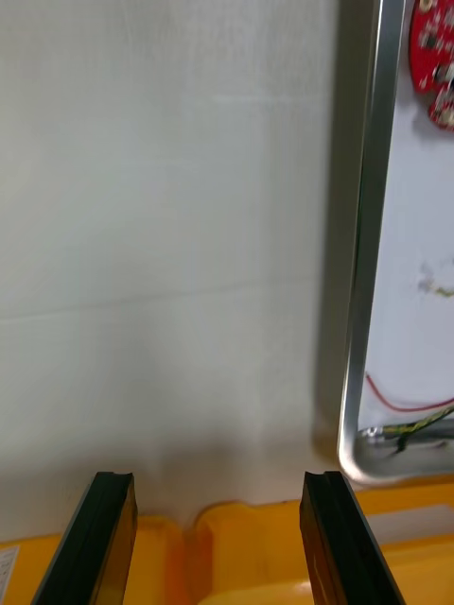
please estimate depth for the circuit board near (433, 56)
A) 17 centimetres B) 36 centimetres C) 78 centimetres
A) 17 centimetres
how far apart the circuit board near (433, 56) and the surface at (410, 464)
A) 25 centimetres B) 45 centimetres
A) 25 centimetres
What's the camera-distance offset of the surface at (410, 464) beyond the surface at (34, 257)?
A) 3 centimetres B) 6 centimetres C) 2 centimetres D) 1 centimetre
B) 6 centimetres
At what distance from the camera does the surface at (252, 391) appear?
A) 24 centimetres B) 16 centimetres
A) 24 centimetres
Tell me the distance from the viewpoint to the surface at (346, 288).
A) 22 centimetres B) 48 centimetres
A) 22 centimetres
How far away does the surface at (189, 437) sit from the point where this was shot?
A) 25 centimetres B) 40 centimetres
A) 25 centimetres
How far is the surface at (252, 391) located from the surface at (366, 233)?
A) 6 centimetres B) 12 centimetres C) 3 centimetres
B) 12 centimetres
